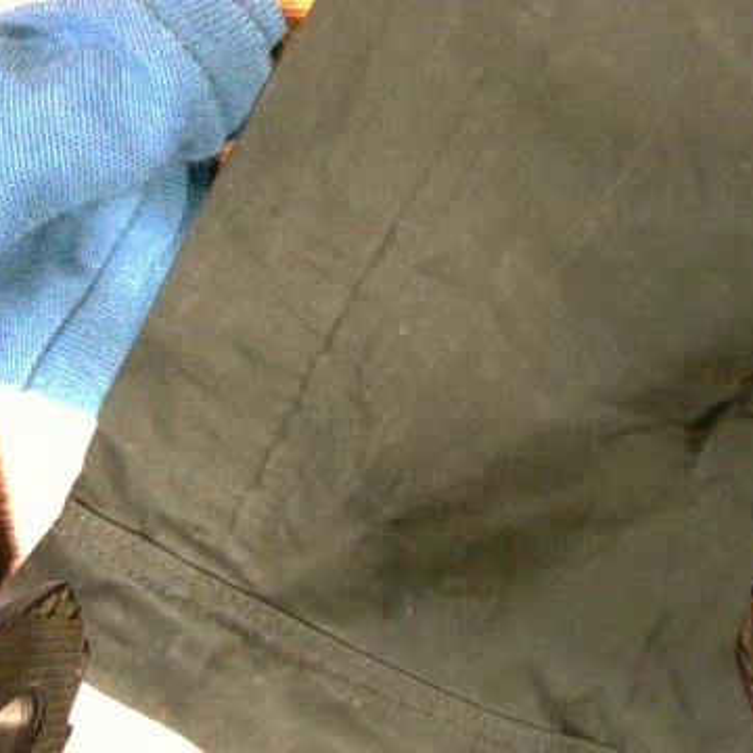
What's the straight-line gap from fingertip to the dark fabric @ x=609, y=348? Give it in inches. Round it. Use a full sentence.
Distance from the claw tips to the dark fabric @ x=609, y=348 is estimated at 5 in.
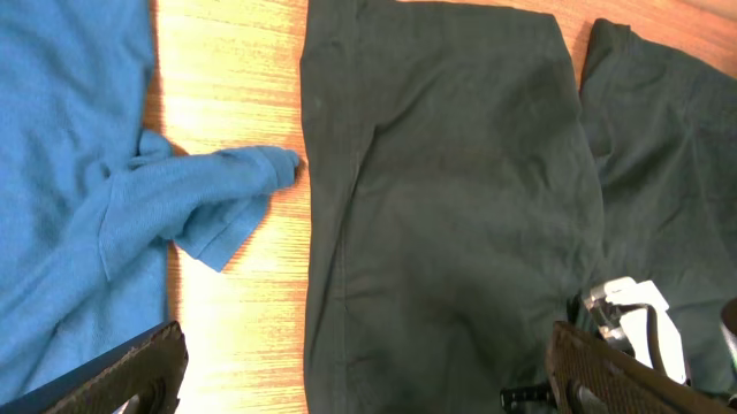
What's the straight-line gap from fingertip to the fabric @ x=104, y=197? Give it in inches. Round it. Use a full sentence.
Distance from the claw tips to the fabric @ x=104, y=197 is estimated at 9 in.
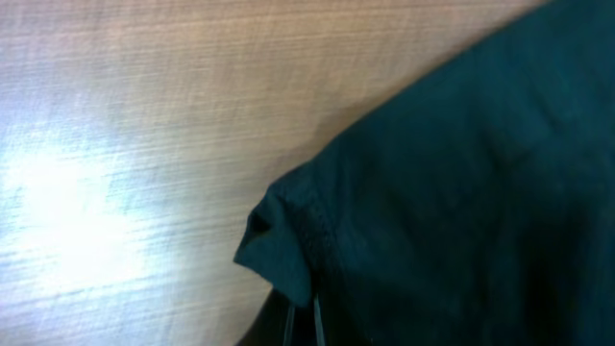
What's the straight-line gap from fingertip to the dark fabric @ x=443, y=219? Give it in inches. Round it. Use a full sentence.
Distance from the claw tips to the dark fabric @ x=443, y=219 is estimated at 2 in.
